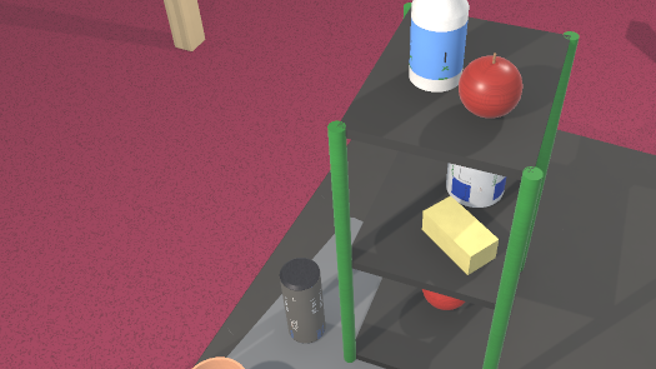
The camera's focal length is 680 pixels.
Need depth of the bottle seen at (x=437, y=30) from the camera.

24.7 inches.

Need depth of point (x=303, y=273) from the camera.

34.9 inches.

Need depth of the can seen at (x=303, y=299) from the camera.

34.9 inches.

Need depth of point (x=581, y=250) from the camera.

41.5 inches.

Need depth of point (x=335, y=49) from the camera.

104.3 inches.

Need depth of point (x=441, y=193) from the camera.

33.8 inches.

